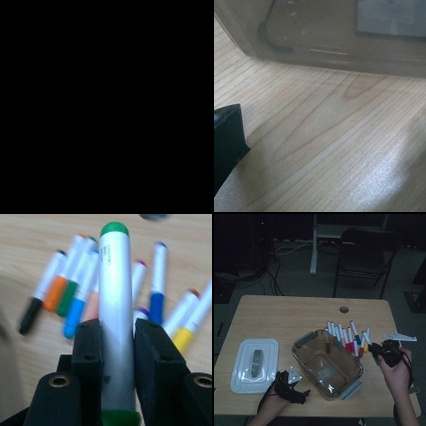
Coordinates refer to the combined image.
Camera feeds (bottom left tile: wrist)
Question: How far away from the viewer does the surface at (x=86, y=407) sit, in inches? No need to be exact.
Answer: Somewhere near 3 inches.

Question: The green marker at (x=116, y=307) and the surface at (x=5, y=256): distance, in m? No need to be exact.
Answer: Roughly 0.33 meters in a straight line.

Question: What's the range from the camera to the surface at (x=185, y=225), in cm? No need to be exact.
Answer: 38 centimeters from the camera.

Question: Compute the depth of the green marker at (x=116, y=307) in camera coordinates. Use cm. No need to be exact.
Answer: It's about 10 centimeters away.

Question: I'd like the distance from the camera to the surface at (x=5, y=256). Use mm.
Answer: 379 millimeters, roughly.

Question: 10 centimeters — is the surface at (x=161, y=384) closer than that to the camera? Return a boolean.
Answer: true

